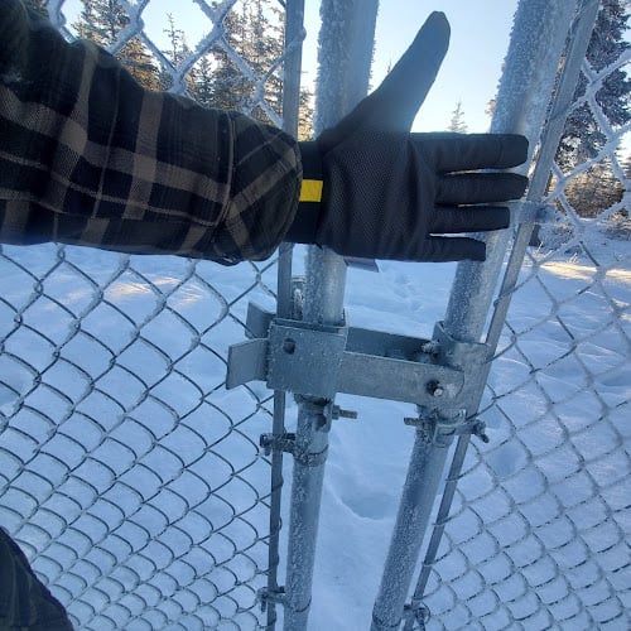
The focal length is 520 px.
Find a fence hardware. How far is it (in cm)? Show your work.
Pixel: (352, 362)
Endpoints: (229, 352), (473, 372)
Apparent span = √((473 - 229)² + (372 - 352)²) = 245 px
Actual span ≈ 26.4 cm
Distance = focal length × actual span / apparent span = 520 × 26.4 / 245 = 56.0 cm
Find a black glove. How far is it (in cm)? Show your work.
Pixel: (406, 172)
Endpoints: (303, 242), (510, 134)
Apparent span = √((510 - 303)² + (242 - 134)²) = 233 px
Actual span ≈ 23.7 cm
Distance = focal length × actual span / apparent span = 520 × 23.7 / 233 = 52.9 cm
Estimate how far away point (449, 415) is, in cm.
60.9
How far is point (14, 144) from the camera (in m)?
0.45
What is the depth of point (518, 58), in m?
0.50
